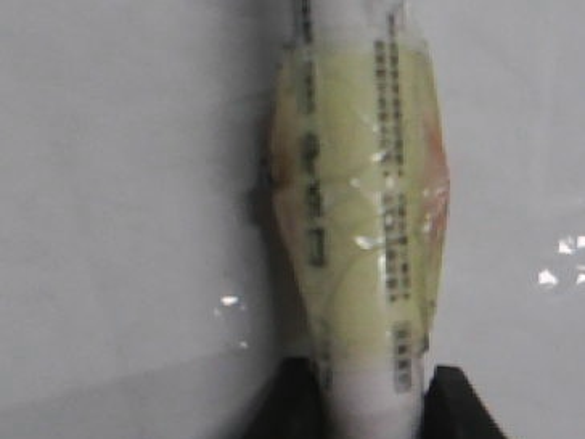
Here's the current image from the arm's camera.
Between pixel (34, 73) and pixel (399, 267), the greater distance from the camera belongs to pixel (34, 73).
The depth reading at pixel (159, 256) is 126 mm.
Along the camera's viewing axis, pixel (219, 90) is 129 mm out.
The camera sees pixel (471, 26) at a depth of 142 mm.
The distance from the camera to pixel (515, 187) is 144 mm.
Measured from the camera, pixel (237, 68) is 130 mm away.
